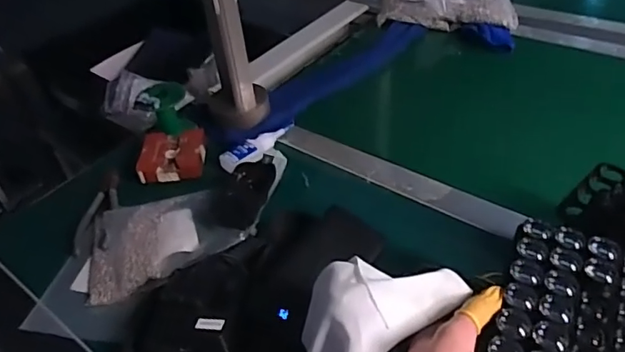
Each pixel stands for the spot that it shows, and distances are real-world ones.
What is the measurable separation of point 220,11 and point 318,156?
222 mm

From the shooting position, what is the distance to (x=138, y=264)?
1.854ft

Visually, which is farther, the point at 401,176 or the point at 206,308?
the point at 401,176

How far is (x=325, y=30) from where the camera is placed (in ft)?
3.120

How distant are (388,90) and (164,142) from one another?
0.611 m

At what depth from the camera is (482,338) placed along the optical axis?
365 millimetres

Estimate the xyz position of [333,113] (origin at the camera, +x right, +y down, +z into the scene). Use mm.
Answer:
(44, -134, 1113)

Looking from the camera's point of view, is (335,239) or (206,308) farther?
(335,239)

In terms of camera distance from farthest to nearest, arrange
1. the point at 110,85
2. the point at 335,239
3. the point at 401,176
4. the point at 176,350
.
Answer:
the point at 110,85, the point at 401,176, the point at 335,239, the point at 176,350

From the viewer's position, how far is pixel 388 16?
935 mm

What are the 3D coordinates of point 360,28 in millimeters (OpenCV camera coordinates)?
(92, -287, 1001)

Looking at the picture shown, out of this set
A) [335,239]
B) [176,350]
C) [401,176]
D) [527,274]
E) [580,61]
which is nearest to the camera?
[527,274]

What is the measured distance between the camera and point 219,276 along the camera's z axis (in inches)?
20.16

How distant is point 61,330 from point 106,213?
0.140 m

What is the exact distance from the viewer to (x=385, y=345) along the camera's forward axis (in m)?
0.382

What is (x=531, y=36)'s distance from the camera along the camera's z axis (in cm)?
85.5

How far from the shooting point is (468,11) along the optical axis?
883mm

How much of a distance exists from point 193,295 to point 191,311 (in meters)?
0.015

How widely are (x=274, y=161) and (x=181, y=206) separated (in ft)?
0.430

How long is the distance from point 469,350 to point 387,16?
706 millimetres

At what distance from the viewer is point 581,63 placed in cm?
84.3

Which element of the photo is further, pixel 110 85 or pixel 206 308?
pixel 110 85

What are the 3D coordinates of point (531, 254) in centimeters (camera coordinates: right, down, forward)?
(16.7, 5.9, 41.0)
